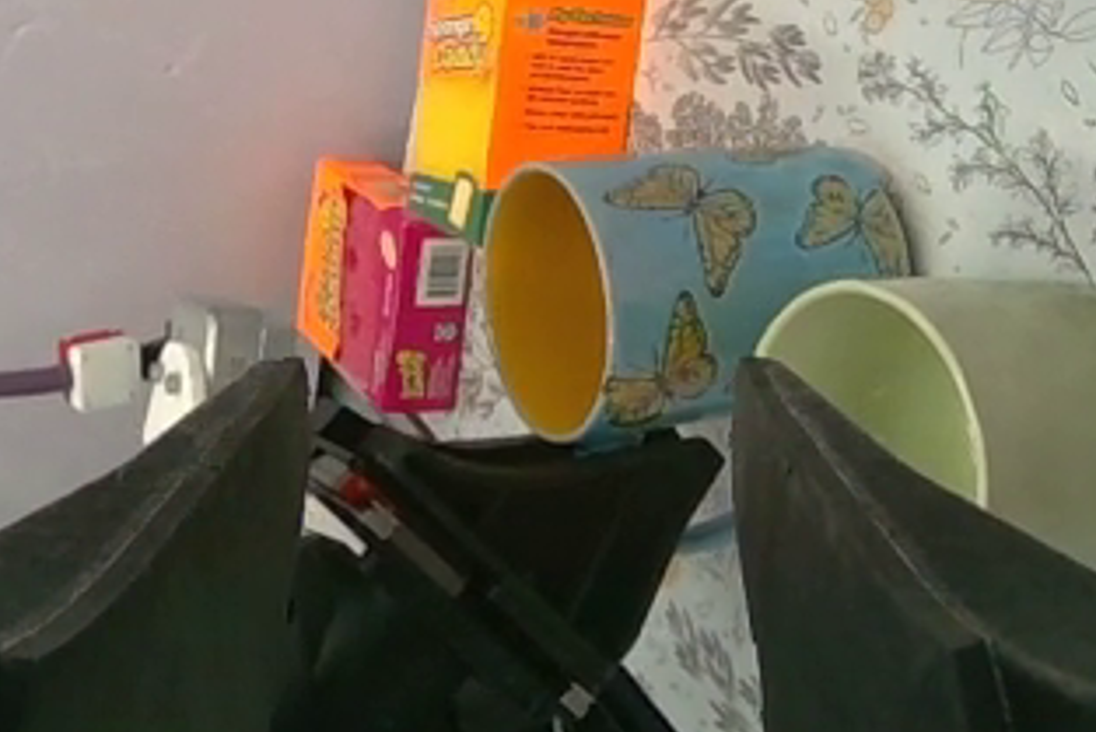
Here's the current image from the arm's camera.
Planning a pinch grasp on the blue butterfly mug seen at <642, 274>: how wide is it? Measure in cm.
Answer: About 8.0 cm
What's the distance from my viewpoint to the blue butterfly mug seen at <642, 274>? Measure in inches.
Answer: About 15.2 in
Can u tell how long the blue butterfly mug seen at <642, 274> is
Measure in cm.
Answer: About 13.5 cm
